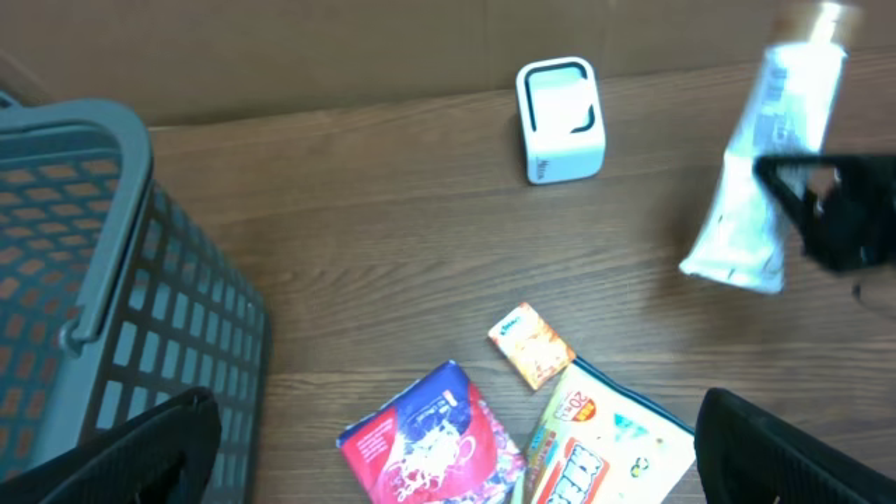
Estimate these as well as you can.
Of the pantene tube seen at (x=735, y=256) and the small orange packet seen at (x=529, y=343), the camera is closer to the pantene tube.
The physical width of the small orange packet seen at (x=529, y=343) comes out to 2 inches.
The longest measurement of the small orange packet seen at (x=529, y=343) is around 3 inches.
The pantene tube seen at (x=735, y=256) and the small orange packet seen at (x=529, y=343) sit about 8 inches from each other.
